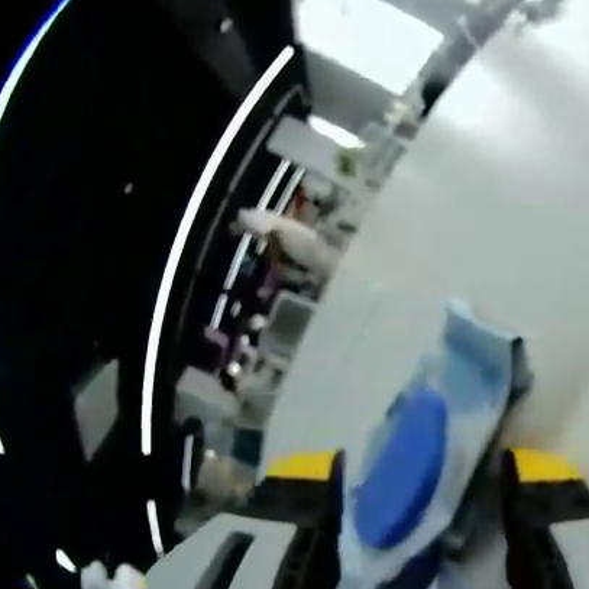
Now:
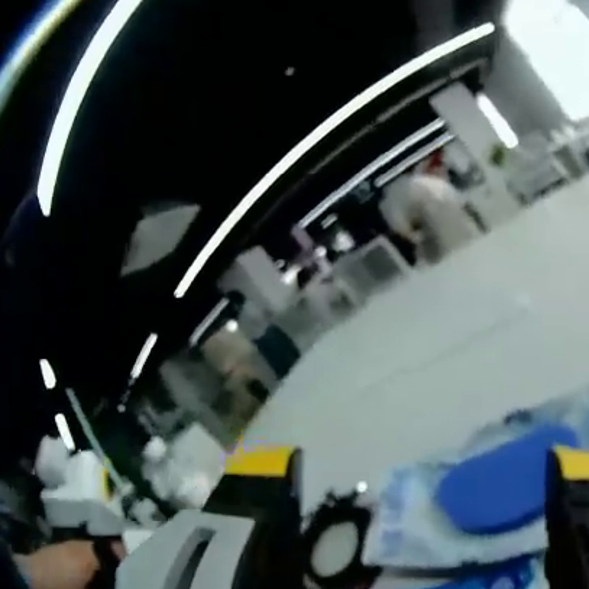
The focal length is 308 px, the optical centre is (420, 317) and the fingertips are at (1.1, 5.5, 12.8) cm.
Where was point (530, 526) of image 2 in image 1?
[419, 524]
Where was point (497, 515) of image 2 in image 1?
[392, 520]
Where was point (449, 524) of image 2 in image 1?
[370, 546]
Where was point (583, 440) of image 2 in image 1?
[450, 405]
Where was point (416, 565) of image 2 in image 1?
out of view
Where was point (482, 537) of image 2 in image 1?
[389, 550]
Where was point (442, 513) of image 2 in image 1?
[359, 537]
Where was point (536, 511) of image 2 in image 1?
[418, 505]
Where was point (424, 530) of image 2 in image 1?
[357, 560]
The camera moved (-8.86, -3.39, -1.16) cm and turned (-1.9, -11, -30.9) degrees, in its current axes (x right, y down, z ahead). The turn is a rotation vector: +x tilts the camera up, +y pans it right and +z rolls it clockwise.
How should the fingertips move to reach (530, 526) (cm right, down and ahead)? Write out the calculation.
Match in image 1: (419, 524)
Lens distortion: too large to triangulate
Depth ≈ 14.5 cm
Right of the camera ≈ 6.5 cm
Down from the camera ≈ 12.5 cm
Offset = (right, down, depth) - fingertips = (6.5, 12.5, 14.5) - (1.1, 5.5, 12.8) = (5.4, 7.0, 1.7) cm
If I closed now, would that point be between the fingertips? no
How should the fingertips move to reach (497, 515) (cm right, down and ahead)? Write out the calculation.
Match in image 1: (392, 520)
Lens distortion: too large to triangulate
Depth ≈ 16.0 cm
Right of the camera ≈ 4.8 cm
Down from the camera ≈ 12.4 cm
Offset = (right, down, depth) - fingertips = (4.8, 12.4, 16.0) - (1.1, 5.5, 12.8) = (3.7, 6.9, 3.2) cm
If I closed now, would that point be between the fingertips? no
